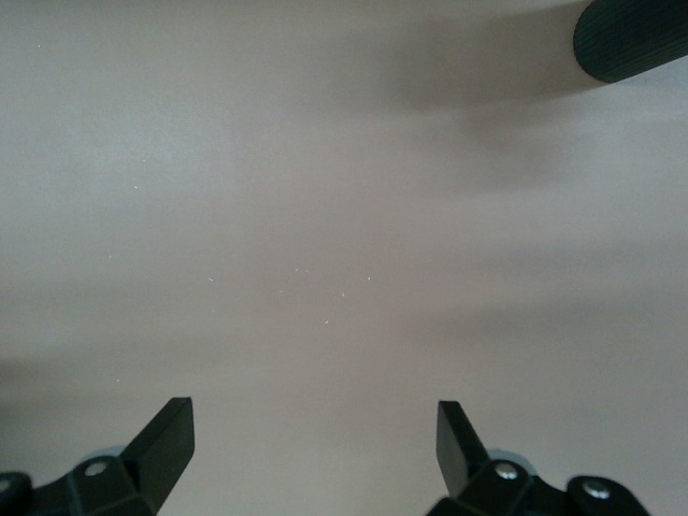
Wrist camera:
How much distance lies between the point at x=72, y=46 and the point at x=100, y=347, point to point? Use m. Reply in plain English. They're about 0.373 meters apart.
How much distance separates the camera from the point at x=232, y=313? Use m. Reply in plain English. 0.537 meters from the camera.
Depth reading at the point at x=498, y=393? Use m. Reply in plain English. I'd say 0.550 meters.
Can you tell how much farther the camera is from the point at x=208, y=337 than from the point at x=395, y=34? Use m. Reply in plain English. About 0.073 meters.
Guess how far the point at x=100, y=347 is from the lens. Use m. Reply in plain English. Its depth is about 0.550 meters.
Let me know the depth of the point at x=72, y=46. Use m. Reply in plain English. That's 0.481 meters.
How far off is the point at x=254, y=488 from whoever took this picture? Use m. Reply in plain English. I'd estimate 0.586 meters.
Work out how far the point at x=208, y=337 is from the point at x=254, y=488. Use m. Reply in plain English. Around 0.233 meters, point to point.
